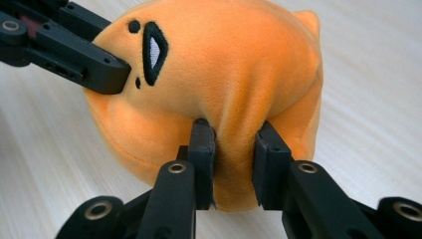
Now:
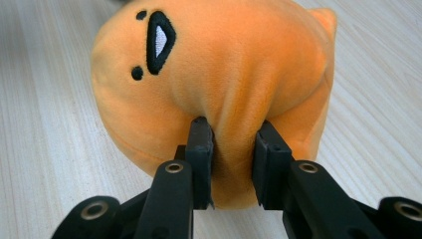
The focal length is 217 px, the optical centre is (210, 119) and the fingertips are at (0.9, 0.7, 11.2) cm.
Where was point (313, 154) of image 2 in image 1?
[310, 154]
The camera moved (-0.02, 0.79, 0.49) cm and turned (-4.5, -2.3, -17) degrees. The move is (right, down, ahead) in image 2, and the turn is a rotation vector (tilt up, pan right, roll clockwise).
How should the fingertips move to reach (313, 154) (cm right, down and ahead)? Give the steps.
Match in image 1: (310, 154)
Lens distortion: small
Corrected for the turn = (310, 154) rotated by (4.5, 2.3, 17) degrees = (307, 166)
Disparity in y = 166 - 154 = 12 px
Pixels from centre = 166 - 119 = 47 px
Depth = (focal length * move down - pixels from centre * move ahead) / disparity = (217 * 0.79 - 47 * 0.49) / 12 = (171.43 - 23.03) / 12 = 148.4 / 12 = 12.4 cm
Right of the camera = (x - centre x) * depth / focal length = (313 - 210) * 12.4 / 217 = 5.9 cm
Down from the camera = (y - centre y) * depth / focal length = (154 - 119) * 12.4 / 217 = 2.0 cm
Offset = (right, down, depth) - fingertips = (5.9, 2.0, 12.4) - (0.9, 0.7, 11.2) = (5.0, 1.3, 1.2) cm
Between the fingers? maybe
